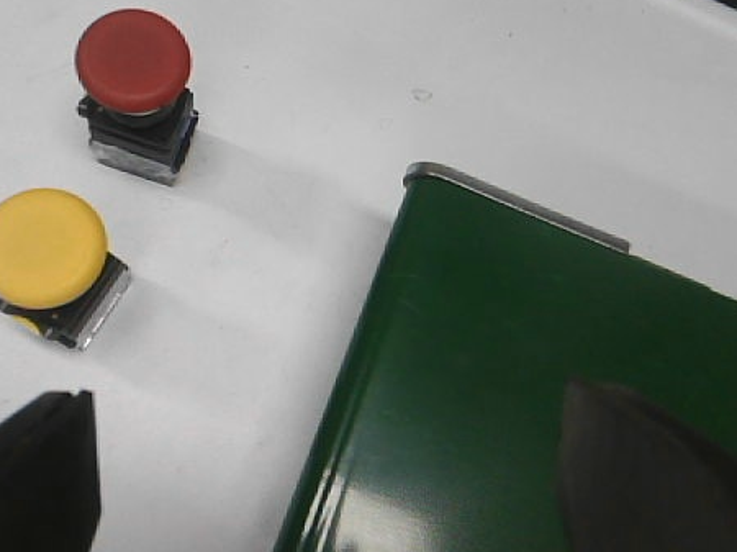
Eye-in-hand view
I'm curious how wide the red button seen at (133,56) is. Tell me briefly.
Maybe 3.8 cm.

